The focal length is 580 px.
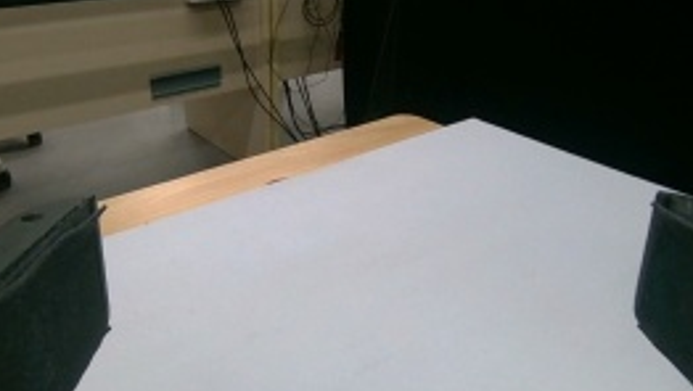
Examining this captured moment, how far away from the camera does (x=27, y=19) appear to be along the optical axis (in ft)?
4.047

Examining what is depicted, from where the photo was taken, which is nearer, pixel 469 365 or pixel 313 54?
pixel 469 365

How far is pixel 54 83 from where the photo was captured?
4.386 ft

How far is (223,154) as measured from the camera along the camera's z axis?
2024mm

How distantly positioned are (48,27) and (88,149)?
81.5 cm

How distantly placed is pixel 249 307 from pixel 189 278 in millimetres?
52

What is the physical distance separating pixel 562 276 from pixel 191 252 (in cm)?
26.1

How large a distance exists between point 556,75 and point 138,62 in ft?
3.455

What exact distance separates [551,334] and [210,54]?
4.592 feet

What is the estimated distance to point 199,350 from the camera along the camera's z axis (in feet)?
1.064

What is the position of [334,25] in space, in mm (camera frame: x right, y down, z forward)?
(-40, -538, 1797)

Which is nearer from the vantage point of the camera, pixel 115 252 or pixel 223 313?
pixel 223 313

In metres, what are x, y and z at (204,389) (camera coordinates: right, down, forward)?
(-0.075, 0.103, 0.300)

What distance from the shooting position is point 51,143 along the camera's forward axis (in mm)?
2036

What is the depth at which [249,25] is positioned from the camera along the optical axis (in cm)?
160.8

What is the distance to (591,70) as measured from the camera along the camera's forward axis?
52.98 inches

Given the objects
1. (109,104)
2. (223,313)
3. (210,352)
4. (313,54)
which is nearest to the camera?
(210,352)

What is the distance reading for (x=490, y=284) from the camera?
1.299 feet

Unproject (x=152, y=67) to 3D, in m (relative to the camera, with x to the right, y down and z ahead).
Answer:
(-0.517, -0.341, 1.483)

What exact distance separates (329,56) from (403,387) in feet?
5.338

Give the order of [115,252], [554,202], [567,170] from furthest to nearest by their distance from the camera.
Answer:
[567,170], [554,202], [115,252]

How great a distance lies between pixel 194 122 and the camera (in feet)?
7.065

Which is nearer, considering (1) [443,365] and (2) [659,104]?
(1) [443,365]
